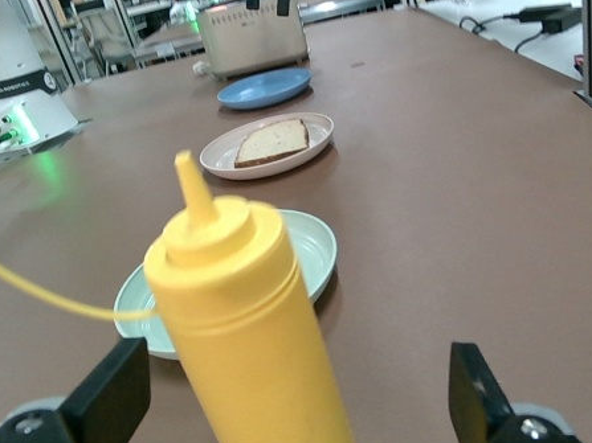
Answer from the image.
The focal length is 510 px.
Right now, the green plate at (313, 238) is 12.9 in from the gripper tips.
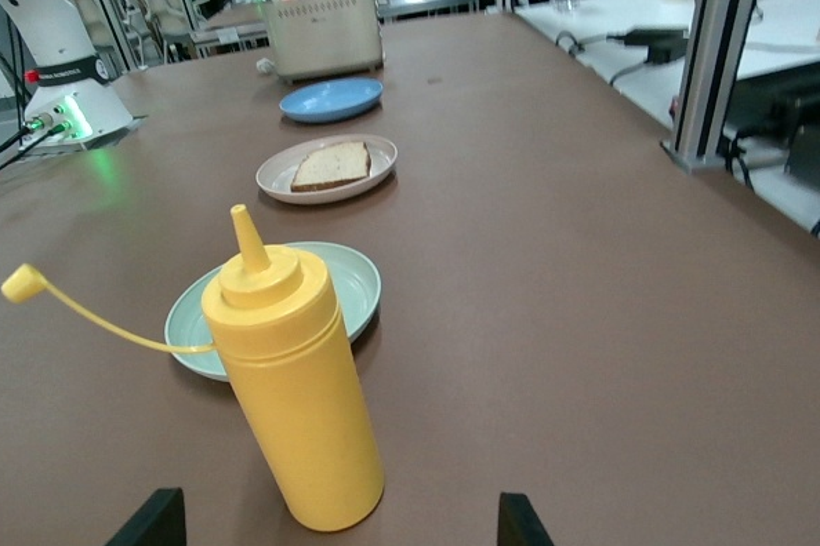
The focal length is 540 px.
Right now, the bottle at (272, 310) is 3.6 in from the gripper tips.
